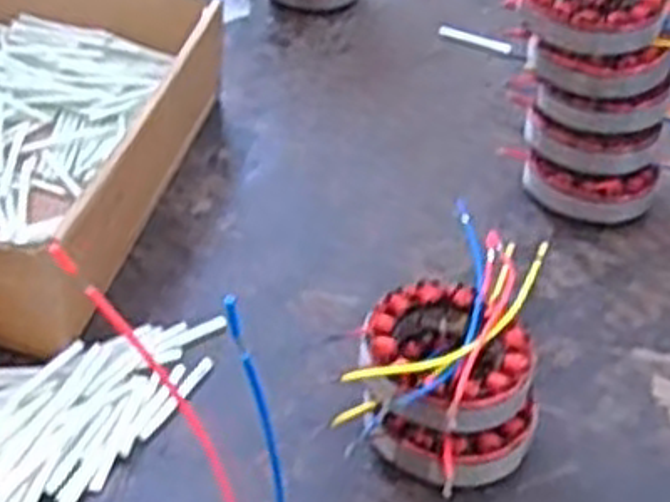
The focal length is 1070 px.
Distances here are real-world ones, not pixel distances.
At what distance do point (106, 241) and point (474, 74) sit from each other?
37.8 cm

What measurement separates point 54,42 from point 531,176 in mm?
380

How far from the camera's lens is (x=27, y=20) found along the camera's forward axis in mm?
828

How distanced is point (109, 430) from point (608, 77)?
0.373m

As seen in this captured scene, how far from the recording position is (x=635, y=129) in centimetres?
71.4

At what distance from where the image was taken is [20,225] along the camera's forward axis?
2.264 ft

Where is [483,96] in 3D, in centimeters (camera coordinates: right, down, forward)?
(11.4, -12.4, 85.0)

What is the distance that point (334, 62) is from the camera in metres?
0.895

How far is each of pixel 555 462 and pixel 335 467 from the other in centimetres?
11.6

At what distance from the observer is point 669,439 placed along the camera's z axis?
610 millimetres

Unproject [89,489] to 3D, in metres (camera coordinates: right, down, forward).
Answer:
(-0.128, 0.122, 0.554)

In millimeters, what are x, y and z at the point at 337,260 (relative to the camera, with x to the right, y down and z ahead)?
(0, 5, 721)

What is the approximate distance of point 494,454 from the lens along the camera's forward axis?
56.4 cm

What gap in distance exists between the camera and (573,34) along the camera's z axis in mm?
670

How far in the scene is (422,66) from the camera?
2.928 feet

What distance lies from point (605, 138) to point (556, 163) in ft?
0.116

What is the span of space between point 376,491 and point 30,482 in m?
0.177

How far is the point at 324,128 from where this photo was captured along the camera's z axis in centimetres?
81.9
